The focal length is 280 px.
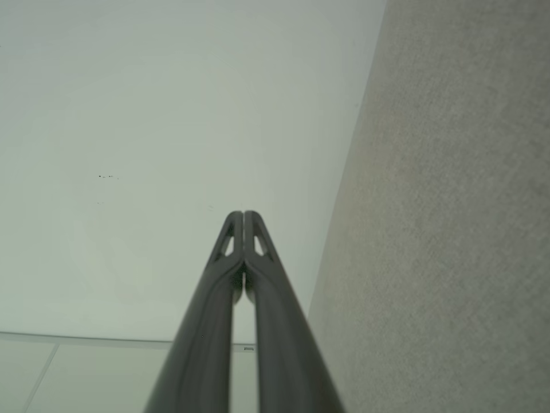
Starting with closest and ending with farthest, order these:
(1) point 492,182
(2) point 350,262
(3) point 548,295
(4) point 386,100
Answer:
(3) point 548,295 → (1) point 492,182 → (4) point 386,100 → (2) point 350,262

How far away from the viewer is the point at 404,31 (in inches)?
10.09

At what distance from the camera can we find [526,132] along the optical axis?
14.8 centimetres

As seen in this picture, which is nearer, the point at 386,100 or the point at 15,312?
the point at 386,100

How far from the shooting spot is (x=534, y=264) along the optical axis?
5.72 inches

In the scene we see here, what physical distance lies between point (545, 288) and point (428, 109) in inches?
5.47

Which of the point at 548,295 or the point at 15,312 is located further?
the point at 15,312

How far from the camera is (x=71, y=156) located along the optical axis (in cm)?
56.6

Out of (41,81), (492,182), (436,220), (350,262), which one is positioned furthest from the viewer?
(41,81)

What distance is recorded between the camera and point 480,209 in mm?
175

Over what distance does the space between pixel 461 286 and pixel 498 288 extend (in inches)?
1.04

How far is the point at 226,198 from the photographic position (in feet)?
2.23

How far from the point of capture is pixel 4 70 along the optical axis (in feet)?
1.49

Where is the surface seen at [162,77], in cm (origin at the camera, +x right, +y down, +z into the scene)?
(-21.2, -24.5, 50.8)

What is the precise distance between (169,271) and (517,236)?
0.78m

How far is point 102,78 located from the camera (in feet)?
1.61

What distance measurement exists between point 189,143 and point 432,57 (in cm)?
48.0

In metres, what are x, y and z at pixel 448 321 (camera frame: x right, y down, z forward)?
(0.116, 0.078, 0.201)

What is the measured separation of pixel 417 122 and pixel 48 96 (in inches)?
24.77

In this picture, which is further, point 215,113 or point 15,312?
point 15,312

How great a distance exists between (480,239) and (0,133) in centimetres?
80.2

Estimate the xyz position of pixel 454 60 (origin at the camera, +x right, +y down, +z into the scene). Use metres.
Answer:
(0.118, -0.097, 0.195)

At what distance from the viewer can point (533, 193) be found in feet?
0.48
